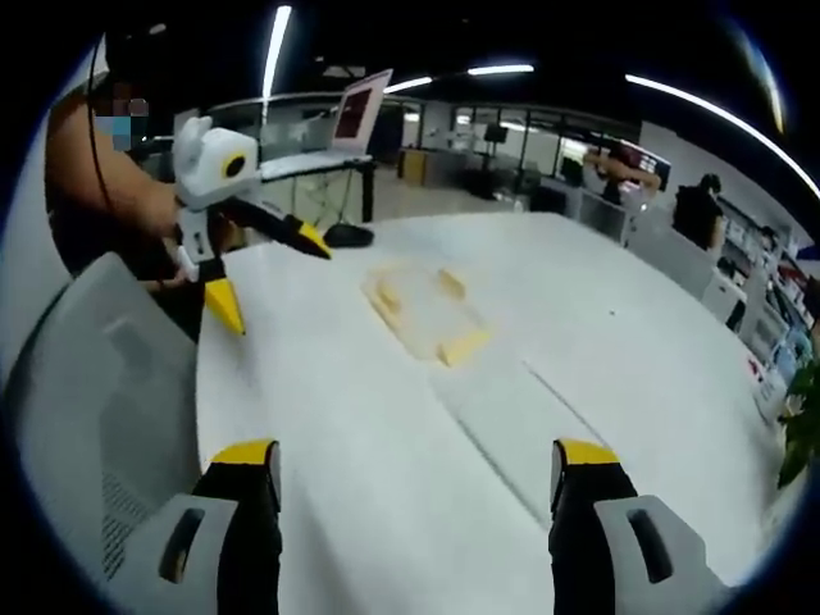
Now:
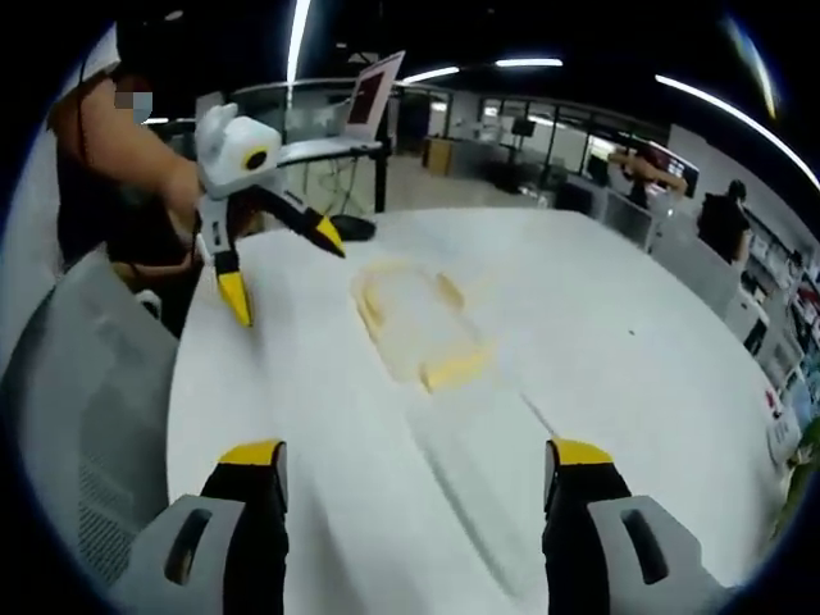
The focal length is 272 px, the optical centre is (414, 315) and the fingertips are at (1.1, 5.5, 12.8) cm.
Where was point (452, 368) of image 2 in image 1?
[465, 347]
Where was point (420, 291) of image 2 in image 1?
[426, 285]
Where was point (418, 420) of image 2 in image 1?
[443, 390]
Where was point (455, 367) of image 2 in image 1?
[467, 346]
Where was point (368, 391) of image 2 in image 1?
[395, 369]
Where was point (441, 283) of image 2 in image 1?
[443, 278]
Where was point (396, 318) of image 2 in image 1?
[410, 308]
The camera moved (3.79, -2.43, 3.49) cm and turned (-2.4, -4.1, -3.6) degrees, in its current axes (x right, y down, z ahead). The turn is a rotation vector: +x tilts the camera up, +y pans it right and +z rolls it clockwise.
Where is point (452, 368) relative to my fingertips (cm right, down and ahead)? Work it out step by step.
Same point in image 1: (465, 347)
Lens distortion: small
Corrected for the turn = (465, 347) rotated by (2.4, 4.1, 3.6) degrees = (483, 340)
Disparity in x = 483 - 452 = 31 px
Pixels from centre = 483 - 414 = 69 px
Depth = (focal length * move right - pixels from centre * move ahead) / disparity = (272 * 3.79 - 69 * 3.49) / 31 = (1030.88 - 240.81) / 31 = 790.07 / 31 = 25.5 cm
Right of the camera: about 3.7 cm
Down from the camera: about 5.1 cm
From the fingertips = (right, down, depth) - fingertips = (3.7, 5.1, 25.5) - (1.1, 5.5, 12.8) = (2.6, -0.4, 12.7) cm
Between the fingers? no
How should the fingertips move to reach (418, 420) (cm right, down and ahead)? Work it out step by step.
Same point in image 1: (443, 390)
Lens distortion: small
Corrected for the turn = (443, 390) rotated by (2.4, 4.1, 3.6) degrees = (458, 381)
Disparity in x = 458 - 418 = 40 px
Pixels from centre = 458 - 414 = 44 px
Depth = (focal length * move right - pixels from centre * move ahead) / disparity = (272 * 3.79 - 44 * 3.49) / 40 = (1030.88 - 153.56) / 40 = 877.32 / 40 = 21.9 cm
Right of the camera: about 0.4 cm
Down from the camera: about 9.0 cm
From the fingertips = (right, down, depth) - fingertips = (0.4, 9.0, 21.9) - (1.1, 5.5, 12.8) = (-0.7, 3.5, 9.1) cm
Between the fingers? no
